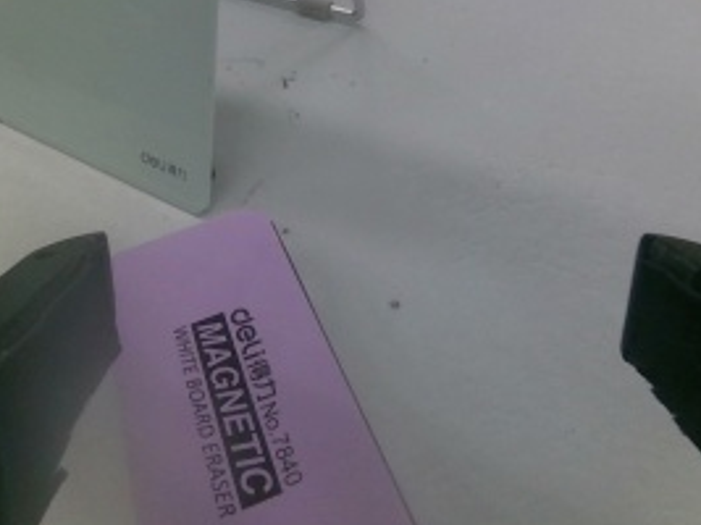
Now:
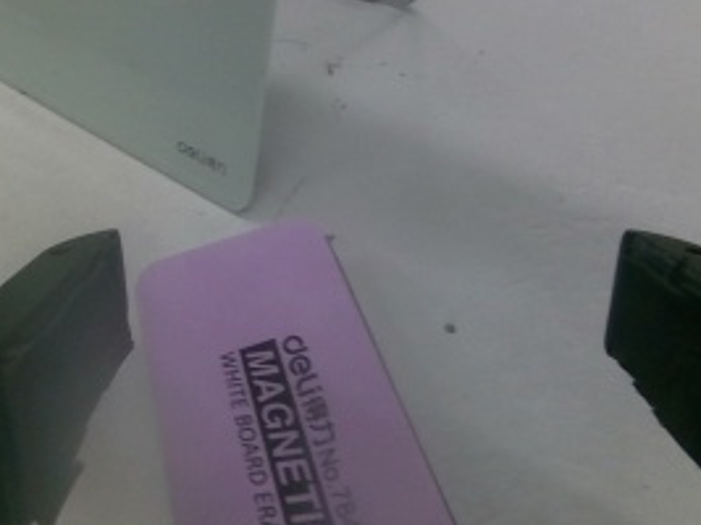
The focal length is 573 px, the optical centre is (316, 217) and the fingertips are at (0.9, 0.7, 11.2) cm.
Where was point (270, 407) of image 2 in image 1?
[219, 371]
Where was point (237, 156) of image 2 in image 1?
[195, 162]
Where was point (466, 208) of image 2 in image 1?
[410, 198]
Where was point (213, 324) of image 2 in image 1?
[168, 304]
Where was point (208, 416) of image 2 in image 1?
[162, 382]
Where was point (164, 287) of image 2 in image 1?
[123, 275]
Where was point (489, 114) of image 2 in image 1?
[433, 114]
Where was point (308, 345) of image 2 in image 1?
[253, 316]
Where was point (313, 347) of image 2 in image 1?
[258, 319]
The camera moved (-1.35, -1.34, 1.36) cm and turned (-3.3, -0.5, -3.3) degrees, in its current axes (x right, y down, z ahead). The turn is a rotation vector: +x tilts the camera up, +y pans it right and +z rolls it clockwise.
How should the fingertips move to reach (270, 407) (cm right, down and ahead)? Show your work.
Match in image 1: (219, 371)
Lens distortion: small
With the camera's turn undone = (219, 371) rotated by (3.3, 0.5, 3.3) degrees = (218, 330)
Shift in y = 330 − 407 = -77 px
Pixels from centre = 330 − 217 = 113 px
Depth = (focal length × move down − pixels from centre × move ahead) ÷ shift = (573 × (-1.34) − 113 × 1.36) ÷ (-77) = (-767.82 − 153.68) ÷ (-77) = -921.5 ÷ (-77) = 12.0 cm
Right of the camera = (x − centre x) × depth ÷ focal length = (270 − 316) × 12.0 ÷ 573 = -1.0 cm
Down from the camera = (y − centre y) × depth ÷ focal length = (407 − 217) × 12.0 ÷ 573 = 4.0 cm
Offset = (right, down, depth) − fingertips = (-1.0, 4.0, 12.0) − (0.9, 0.7, 11.2) = (-1.9, 3.3, 0.8) cm
Between the fingers? no
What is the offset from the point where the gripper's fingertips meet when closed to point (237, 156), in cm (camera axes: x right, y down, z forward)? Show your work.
Match in image 1: (195, 162)
Lens distortion: small
With the camera's turn undone = (195, 162) rotated by (3.3, 0.5, 3.3) degrees = (204, 122)
Shift in y = 122 − 156 = -34 px
Pixels from centre = 122 − 217 = -95 px
Depth = (focal length × move down − pixels from centre × move ahead) ÷ shift = (573 × (-1.34) − (-95) × 1.36) ÷ (-34) = (-767.82 − (-129.2)) ÷ (-34) = -638.62 ÷ (-34) = 18.8 cm
Right of the camera = (x − centre x) × depth ÷ focal length = (237 − 316) × 18.8 ÷ 573 = -2.6 cm
Down from the camera = (y − centre y) × depth ÷ focal length = (156 − 217) × 18.8 ÷ 573 = -2.0 cm
Offset = (right, down, depth) − fingertips = (-2.6, -2.0, 18.8) − (0.9, 0.7, 11.2) = (-3.5, -2.7, 7.6) cm
Between the fingers? no
